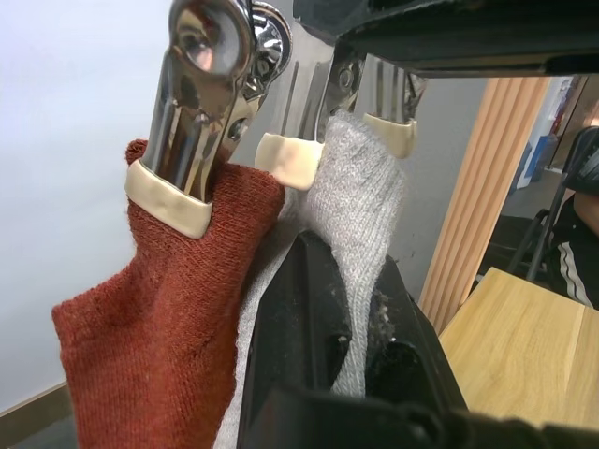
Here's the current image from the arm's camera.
the grey sock located at (x=361, y=214) range from camera ... 7.1 centimetres
camera-to-point at (x=248, y=198) distance ... 7.4 centimetres
the point at (x=79, y=370) distance to camera ... 8.3 centimetres
distance from the point at (x=374, y=317) to the grey sock located at (x=361, y=214) ... 1.9 centimetres
distance from camera to the point at (x=193, y=310) ... 7.5 centimetres
lens-to-point at (x=368, y=140) distance ... 7.5 centimetres
depth of the point at (x=353, y=23) ... 7.3 centimetres
the point at (x=374, y=317) distance from viewpoint ... 6.5 centimetres
